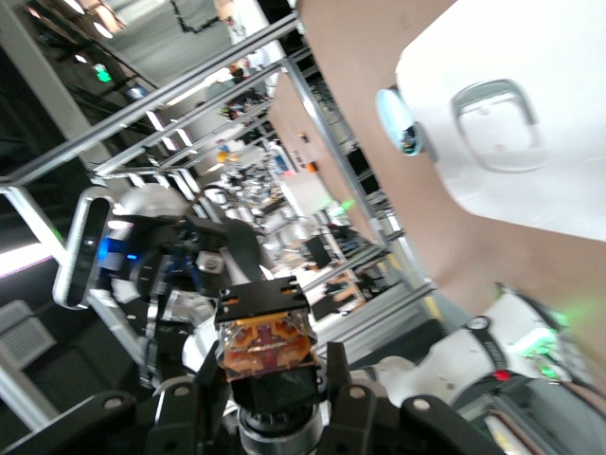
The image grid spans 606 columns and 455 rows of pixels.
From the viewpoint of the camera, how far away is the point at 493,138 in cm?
36.7

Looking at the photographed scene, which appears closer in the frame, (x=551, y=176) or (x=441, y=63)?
(x=551, y=176)

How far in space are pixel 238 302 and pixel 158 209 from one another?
0.257m

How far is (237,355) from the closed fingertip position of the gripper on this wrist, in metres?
0.047

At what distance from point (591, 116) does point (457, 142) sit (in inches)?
7.34

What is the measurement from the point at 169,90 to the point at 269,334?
55.93 inches

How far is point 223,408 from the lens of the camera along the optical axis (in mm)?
140

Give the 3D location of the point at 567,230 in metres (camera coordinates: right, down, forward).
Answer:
(0.245, 0.002, 0.339)

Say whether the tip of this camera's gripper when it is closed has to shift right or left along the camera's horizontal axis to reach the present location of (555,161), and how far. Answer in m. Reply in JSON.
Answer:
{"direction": "right", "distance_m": 0.221}

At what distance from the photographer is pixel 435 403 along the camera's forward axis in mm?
107

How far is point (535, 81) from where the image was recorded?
0.913ft

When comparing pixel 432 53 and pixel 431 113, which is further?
pixel 431 113

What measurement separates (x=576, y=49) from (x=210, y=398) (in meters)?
0.290

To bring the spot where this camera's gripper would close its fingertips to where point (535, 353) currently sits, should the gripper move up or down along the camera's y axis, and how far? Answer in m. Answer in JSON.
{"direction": "down", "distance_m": 0.214}

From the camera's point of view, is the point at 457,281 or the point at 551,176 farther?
the point at 457,281

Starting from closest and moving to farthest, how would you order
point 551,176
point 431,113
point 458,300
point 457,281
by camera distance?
point 551,176 → point 431,113 → point 457,281 → point 458,300

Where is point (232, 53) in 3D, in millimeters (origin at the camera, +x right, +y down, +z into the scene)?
(-268, -644, 1338)

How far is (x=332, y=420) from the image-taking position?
10.3 cm

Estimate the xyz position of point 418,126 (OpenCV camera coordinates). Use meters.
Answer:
(0.157, -0.142, 0.506)

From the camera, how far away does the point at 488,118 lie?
0.356 m

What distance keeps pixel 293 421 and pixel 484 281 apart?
1.005 metres

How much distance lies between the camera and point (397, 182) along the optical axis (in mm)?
1247

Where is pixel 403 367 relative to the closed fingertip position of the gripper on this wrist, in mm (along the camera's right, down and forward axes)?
(242, 265, 695)

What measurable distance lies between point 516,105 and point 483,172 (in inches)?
4.61

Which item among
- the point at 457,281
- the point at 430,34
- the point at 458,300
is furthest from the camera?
the point at 458,300

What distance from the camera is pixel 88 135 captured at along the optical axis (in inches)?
53.00

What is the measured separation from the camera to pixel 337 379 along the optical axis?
12.5cm
